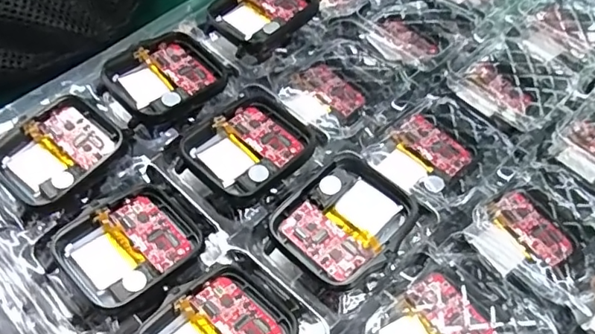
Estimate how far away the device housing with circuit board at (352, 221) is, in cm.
17.8
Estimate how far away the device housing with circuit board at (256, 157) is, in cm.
19.6
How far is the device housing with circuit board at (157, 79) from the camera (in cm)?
21.5
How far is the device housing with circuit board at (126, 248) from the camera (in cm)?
17.9
